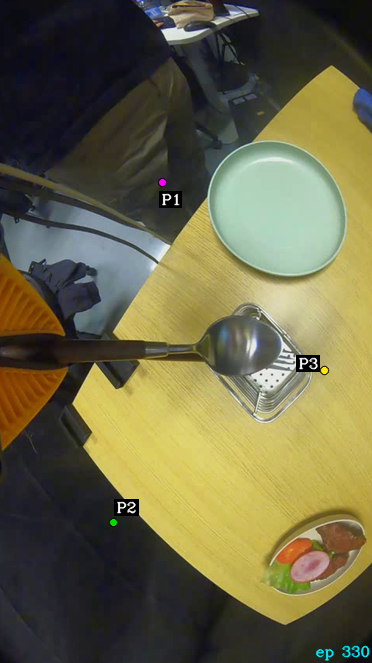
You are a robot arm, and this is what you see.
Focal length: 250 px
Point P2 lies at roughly 506 millimeters from the camera.
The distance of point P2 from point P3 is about 665 millimeters.
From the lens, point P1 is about 485 millimeters away.
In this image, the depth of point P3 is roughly 275 millimeters.
